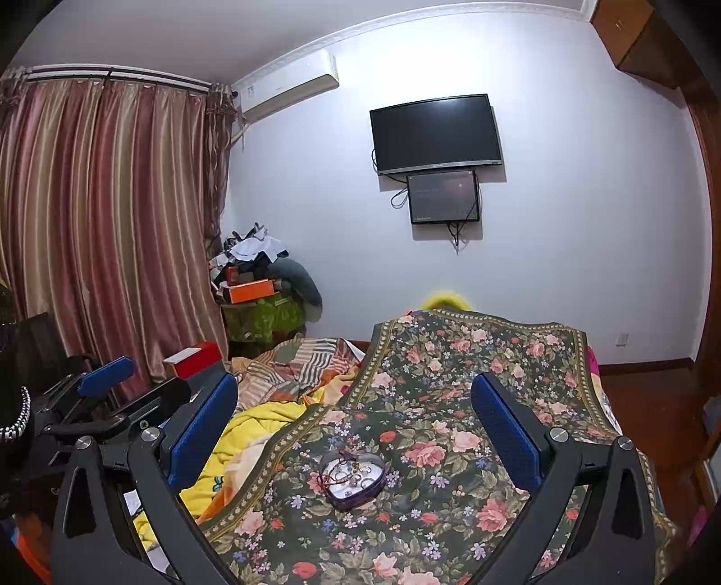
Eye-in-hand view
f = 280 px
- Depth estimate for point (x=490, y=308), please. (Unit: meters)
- Point (x=490, y=308) sits about 1.489 m away.
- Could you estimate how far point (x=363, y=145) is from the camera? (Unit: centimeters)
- 156.5 cm from the camera.
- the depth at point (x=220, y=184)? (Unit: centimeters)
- Estimated at 198.5 cm.
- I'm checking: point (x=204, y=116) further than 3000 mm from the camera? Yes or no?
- no
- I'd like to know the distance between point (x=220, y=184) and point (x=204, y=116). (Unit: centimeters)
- Somewhere around 65.6 cm.
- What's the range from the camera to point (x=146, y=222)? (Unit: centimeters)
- About 143.6 cm.
